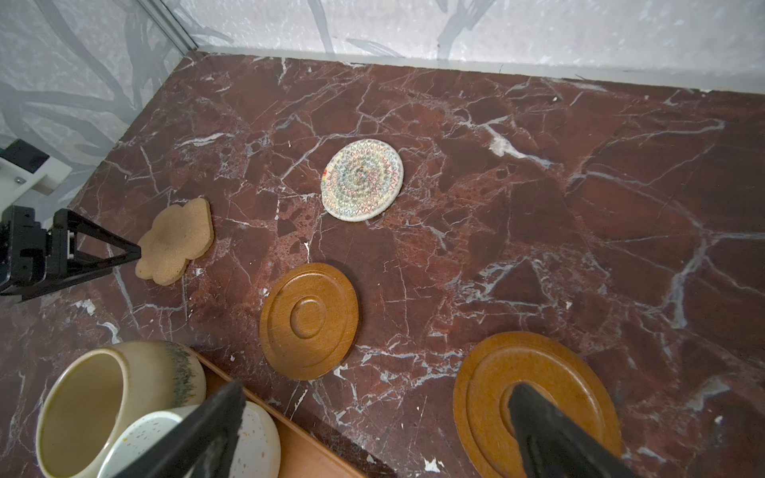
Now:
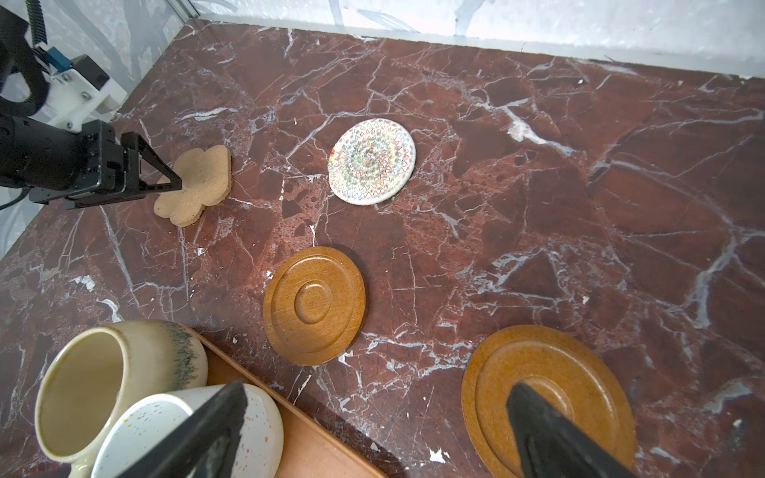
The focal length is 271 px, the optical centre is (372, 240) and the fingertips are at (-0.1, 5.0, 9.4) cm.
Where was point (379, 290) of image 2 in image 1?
[371, 302]
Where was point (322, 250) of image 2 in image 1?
[316, 266]
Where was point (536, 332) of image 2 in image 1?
[522, 338]
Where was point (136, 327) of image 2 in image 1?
[136, 347]
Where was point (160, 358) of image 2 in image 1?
[159, 377]
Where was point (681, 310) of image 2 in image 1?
[659, 311]
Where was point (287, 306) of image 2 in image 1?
[283, 322]
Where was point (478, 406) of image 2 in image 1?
[469, 414]
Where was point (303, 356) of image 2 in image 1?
[299, 371]
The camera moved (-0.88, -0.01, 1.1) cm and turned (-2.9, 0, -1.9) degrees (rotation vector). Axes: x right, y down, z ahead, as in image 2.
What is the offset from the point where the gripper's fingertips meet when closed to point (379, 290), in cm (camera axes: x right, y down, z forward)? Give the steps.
Same point in image 1: (371, 302)
Lens distortion: small, but non-square pixels can throw off triangulation
Depth by eye ≈ 26.4 cm
Right of the camera ≈ 0.7 cm
Down from the camera ≈ 4.5 cm
Offset = (right, down, depth) - fingertips = (0.7, 4.5, 26.4) - (-0.1, 5.0, 9.4) = (0.8, -0.5, 17.0) cm
If I closed now, would that point be between the fingertips? no
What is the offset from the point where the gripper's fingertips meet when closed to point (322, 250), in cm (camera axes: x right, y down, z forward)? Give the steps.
Same point in image 1: (316, 266)
Lens distortion: small
Without the rotation = (316, 266) rotated by (2.9, 0, 1.9) degrees = (316, 250)
Shift in x = 316 - 322 = -6 px, too small to triangulate
Depth by eye ≈ 28.2 cm
Right of the camera = (x - centre x) × depth / focal length = (322 - 372) × 28.2 / 271 = -5.2 cm
Down from the camera = (y - centre y) × depth / focal length = (250 - 240) × 28.2 / 271 = 1.0 cm
Offset = (right, down, depth) - fingertips = (-5.2, 1.0, 28.2) - (-0.1, 5.0, 9.4) = (-5.1, -4.0, 18.8) cm
If I closed now, would that point be between the fingertips? no
